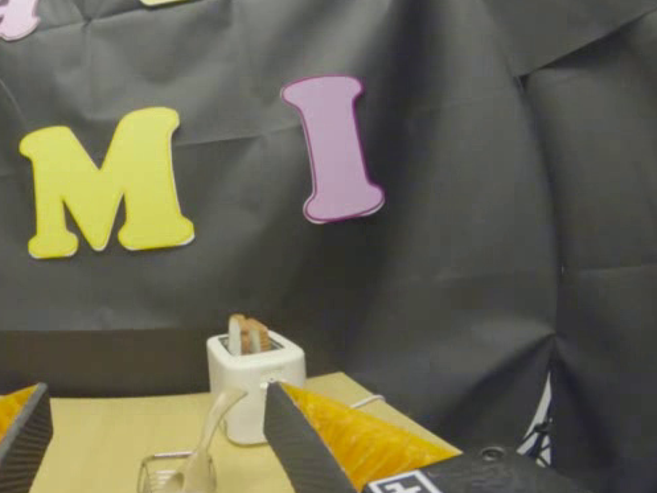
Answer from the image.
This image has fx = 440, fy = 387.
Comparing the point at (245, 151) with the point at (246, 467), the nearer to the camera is the point at (246, 467).
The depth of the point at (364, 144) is 831 mm.
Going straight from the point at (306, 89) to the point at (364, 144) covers 166 mm.
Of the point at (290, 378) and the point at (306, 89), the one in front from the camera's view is the point at (290, 378).
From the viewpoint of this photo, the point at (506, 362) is 820 mm away.
